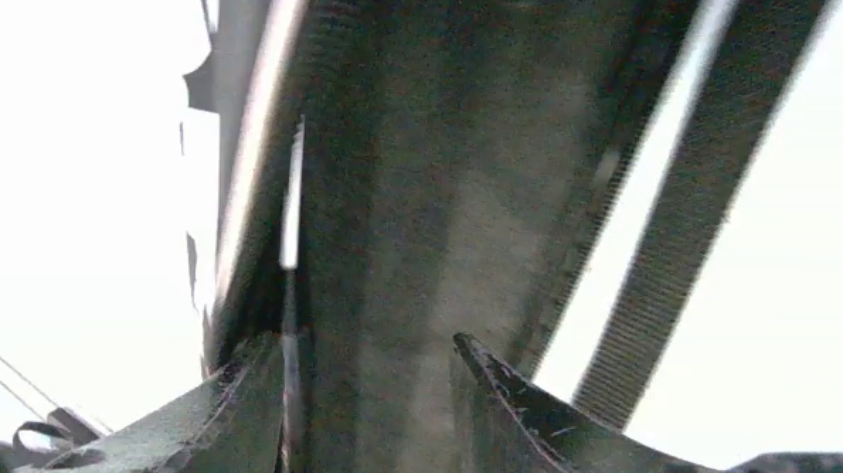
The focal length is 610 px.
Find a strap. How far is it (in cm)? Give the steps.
Location: (694, 177)
Edge pixels: (676, 153), (740, 183)
Size in pixels = √((740 − 676)² + (183 − 153)²) = 71 px
Physical size ≈ 1.6 cm
Distance = focal length × physical size / size in pixels = 610 × 1.6 / 71 = 13.7 cm
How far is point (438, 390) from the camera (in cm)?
20.8
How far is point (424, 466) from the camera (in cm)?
22.2
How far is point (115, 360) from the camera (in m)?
0.380
